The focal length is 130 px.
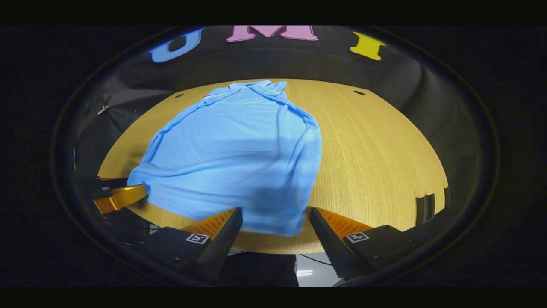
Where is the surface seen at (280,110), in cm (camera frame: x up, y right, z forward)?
(14.0, 1.7, 27.4)

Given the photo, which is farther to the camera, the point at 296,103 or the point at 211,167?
the point at 296,103

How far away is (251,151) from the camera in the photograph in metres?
0.207

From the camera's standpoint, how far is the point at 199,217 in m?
0.142

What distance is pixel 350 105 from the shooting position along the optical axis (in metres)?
0.325

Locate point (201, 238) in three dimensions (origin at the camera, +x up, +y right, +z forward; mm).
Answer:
(-61, -53, 66)

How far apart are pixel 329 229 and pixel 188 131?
1.087 feet

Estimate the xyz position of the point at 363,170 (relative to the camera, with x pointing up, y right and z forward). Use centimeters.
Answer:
(-1.3, 15.7, 18.3)

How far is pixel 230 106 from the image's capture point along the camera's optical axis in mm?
302

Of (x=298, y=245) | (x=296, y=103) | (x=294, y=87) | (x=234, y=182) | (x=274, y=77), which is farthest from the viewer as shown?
(x=274, y=77)

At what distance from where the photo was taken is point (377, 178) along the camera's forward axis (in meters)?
0.171

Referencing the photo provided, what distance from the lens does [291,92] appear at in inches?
14.51

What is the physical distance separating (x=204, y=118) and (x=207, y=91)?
1.043ft

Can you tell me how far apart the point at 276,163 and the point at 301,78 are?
63.4 cm

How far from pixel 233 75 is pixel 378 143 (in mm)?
740

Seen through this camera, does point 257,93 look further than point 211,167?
Yes

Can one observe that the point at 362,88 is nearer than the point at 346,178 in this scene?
No

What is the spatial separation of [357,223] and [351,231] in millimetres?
19

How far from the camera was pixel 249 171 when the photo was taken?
7.27 inches

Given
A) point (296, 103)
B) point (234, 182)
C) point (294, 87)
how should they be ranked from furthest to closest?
point (294, 87) > point (296, 103) > point (234, 182)

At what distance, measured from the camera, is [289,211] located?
0.150 metres

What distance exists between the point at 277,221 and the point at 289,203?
0.030m

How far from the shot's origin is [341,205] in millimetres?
153
